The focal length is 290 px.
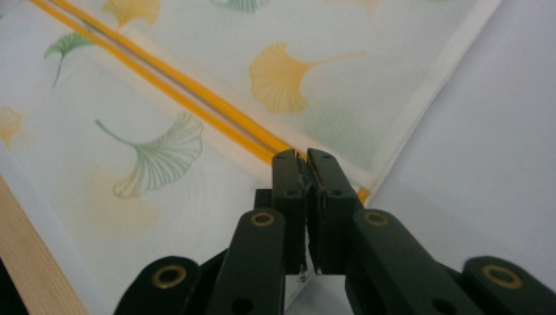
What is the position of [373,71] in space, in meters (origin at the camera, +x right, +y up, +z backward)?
(0.050, 0.045, -0.150)

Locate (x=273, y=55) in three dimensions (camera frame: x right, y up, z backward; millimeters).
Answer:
(-2, 60, -169)

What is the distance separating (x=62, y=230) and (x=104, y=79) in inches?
4.00

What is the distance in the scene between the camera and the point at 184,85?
172 millimetres

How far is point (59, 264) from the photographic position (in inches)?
4.95

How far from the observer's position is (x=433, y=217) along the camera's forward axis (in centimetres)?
11.2

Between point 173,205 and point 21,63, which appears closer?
point 173,205

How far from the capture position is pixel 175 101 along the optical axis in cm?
16.7

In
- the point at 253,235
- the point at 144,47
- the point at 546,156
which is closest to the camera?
the point at 253,235

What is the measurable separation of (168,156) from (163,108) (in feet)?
0.110

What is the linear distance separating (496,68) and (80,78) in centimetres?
25.0

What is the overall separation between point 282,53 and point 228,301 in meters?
0.150

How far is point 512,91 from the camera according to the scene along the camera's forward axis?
13.1 centimetres

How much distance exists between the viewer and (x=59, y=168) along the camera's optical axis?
0.167 metres

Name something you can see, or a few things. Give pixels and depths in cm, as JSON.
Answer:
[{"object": "orange zipper", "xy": [165, 71], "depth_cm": 18.1}]

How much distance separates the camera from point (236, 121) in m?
0.152

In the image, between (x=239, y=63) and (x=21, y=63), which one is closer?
(x=239, y=63)

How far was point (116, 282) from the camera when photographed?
116 millimetres
